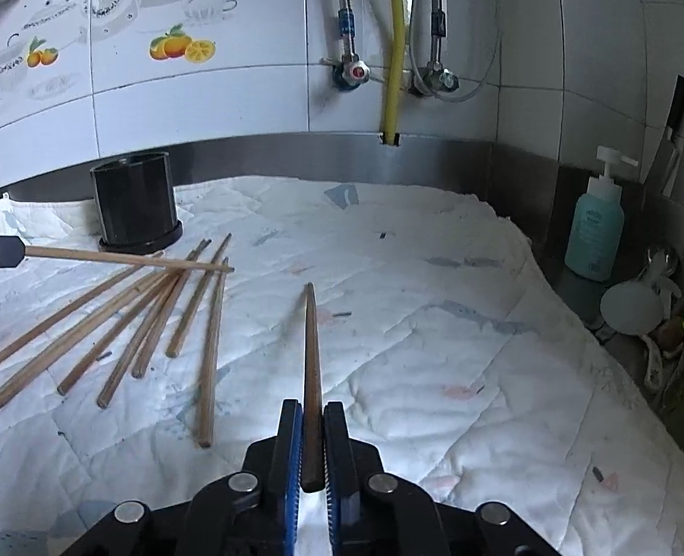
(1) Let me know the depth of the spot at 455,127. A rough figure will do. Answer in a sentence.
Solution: The camera is 0.56 meters from the spot at 455,127.
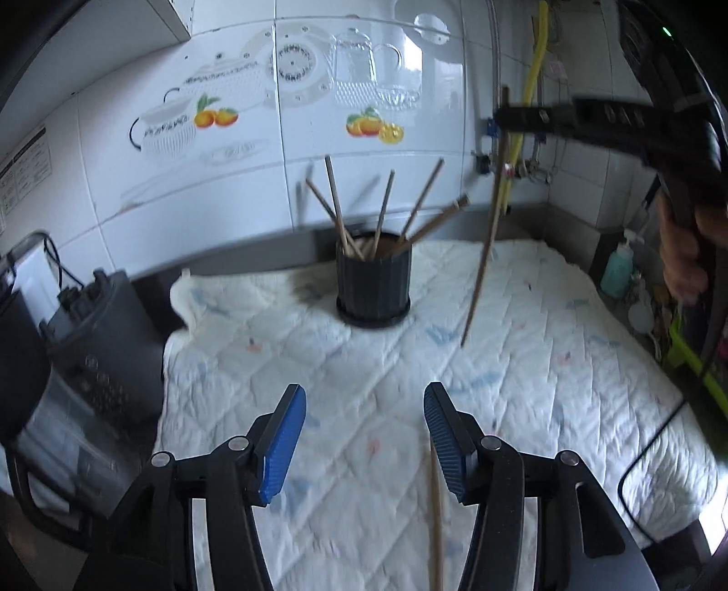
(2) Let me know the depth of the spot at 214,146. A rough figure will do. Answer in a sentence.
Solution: The camera is 0.31 meters from the spot at 214,146.
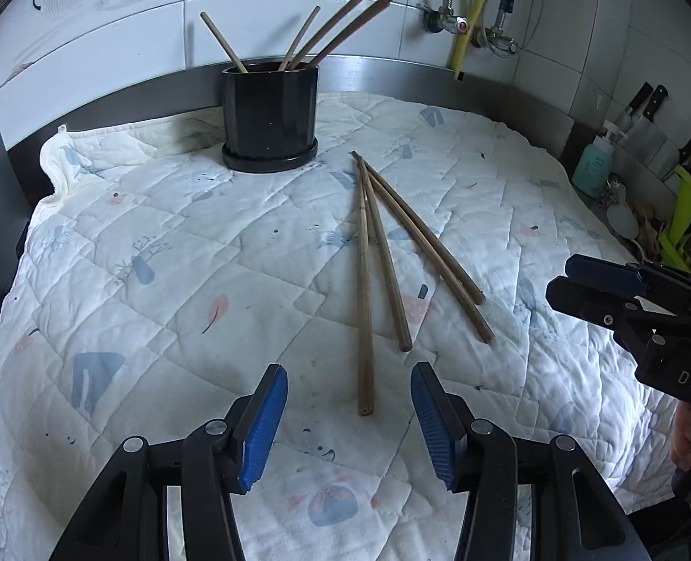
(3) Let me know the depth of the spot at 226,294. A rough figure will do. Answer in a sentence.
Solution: The camera is 0.18 meters from the spot at 226,294.
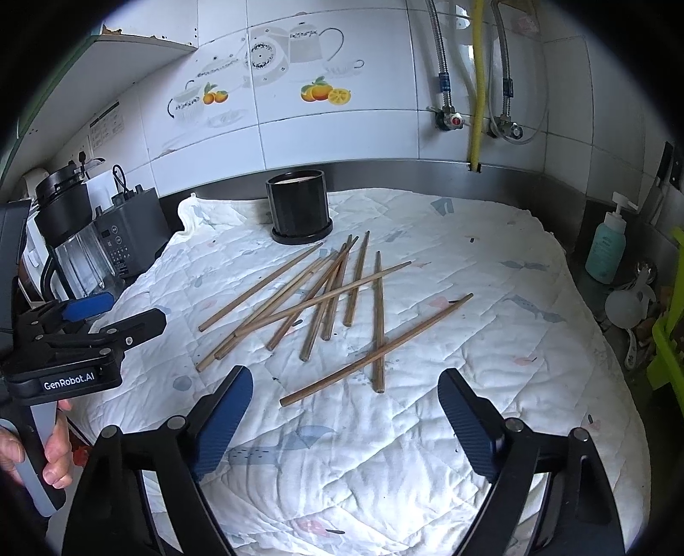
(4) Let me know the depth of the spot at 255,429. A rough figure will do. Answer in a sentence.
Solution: The camera is 0.19 meters from the spot at 255,429.
